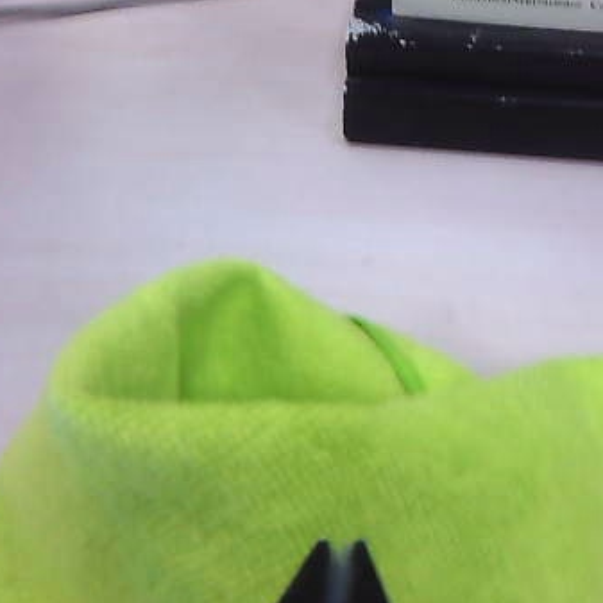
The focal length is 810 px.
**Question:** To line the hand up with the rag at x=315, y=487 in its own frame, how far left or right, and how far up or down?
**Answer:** left 1.0cm, then down 3.5cm

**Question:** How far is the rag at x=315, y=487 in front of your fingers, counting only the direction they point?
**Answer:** about 4.0cm

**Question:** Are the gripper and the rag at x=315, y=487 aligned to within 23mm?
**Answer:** no

